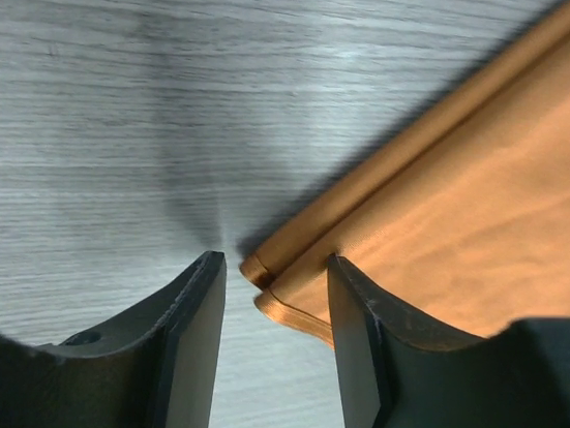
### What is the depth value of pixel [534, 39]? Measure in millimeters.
140 millimeters.

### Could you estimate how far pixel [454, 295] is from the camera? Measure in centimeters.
21.3 centimeters.

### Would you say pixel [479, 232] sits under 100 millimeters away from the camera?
No.

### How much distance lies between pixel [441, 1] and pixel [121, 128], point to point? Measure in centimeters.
10.7 centimeters.

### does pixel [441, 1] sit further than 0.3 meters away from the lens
No.

